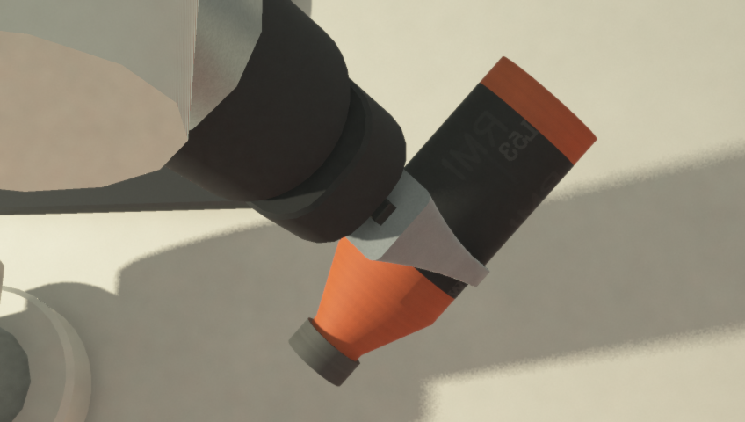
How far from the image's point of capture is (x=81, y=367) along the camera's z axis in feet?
3.141

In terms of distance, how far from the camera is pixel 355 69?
1010 millimetres

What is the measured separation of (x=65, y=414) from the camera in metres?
0.936

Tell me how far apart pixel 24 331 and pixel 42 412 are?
5.5cm

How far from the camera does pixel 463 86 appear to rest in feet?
3.242

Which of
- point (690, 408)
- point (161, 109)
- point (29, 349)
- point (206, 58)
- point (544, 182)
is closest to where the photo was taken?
point (161, 109)

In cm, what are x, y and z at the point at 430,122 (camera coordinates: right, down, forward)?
(3.8, -5.7, 98.4)

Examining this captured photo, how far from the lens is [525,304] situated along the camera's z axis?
92.9cm

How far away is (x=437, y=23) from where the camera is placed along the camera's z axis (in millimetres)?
1008

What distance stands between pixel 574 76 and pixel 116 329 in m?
0.335

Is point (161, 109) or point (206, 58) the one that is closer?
point (161, 109)

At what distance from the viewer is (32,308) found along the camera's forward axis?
3.155 ft

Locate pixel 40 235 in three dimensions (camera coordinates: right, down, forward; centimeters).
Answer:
(-22.1, 1.6, 101.9)

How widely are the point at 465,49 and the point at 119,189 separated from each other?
0.244m

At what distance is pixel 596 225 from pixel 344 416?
193 millimetres

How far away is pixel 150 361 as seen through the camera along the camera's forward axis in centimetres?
97.0

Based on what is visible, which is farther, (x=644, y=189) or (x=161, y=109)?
(x=644, y=189)

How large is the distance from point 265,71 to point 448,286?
0.214 metres

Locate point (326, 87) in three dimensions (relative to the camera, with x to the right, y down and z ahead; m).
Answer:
(-0.015, -0.039, 0.484)

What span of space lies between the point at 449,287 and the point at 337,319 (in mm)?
49

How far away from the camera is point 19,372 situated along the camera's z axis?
93.1cm

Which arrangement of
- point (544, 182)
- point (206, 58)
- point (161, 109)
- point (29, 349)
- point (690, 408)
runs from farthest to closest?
1. point (29, 349)
2. point (690, 408)
3. point (544, 182)
4. point (206, 58)
5. point (161, 109)

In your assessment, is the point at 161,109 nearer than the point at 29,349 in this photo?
Yes
